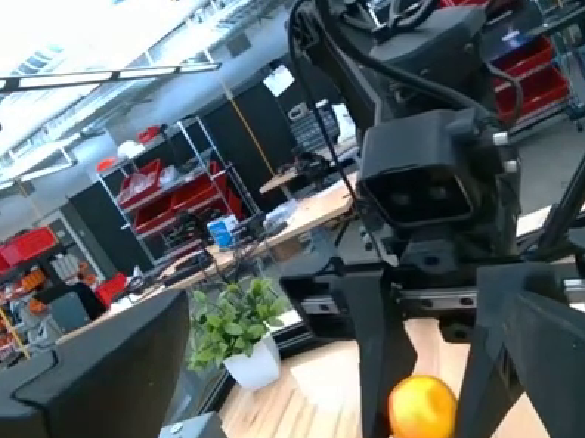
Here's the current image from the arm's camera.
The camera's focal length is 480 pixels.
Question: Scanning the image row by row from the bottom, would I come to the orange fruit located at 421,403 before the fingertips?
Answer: Yes.

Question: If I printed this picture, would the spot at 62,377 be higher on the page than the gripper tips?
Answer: No.

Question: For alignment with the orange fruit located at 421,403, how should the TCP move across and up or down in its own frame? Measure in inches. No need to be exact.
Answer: The sideways and vertical offset from the gripper's axis to the orange fruit located at 421,403 is 1 in right and 3 in down.

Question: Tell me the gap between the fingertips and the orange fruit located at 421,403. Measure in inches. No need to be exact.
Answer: The fingertips are 4 in from the orange fruit located at 421,403.

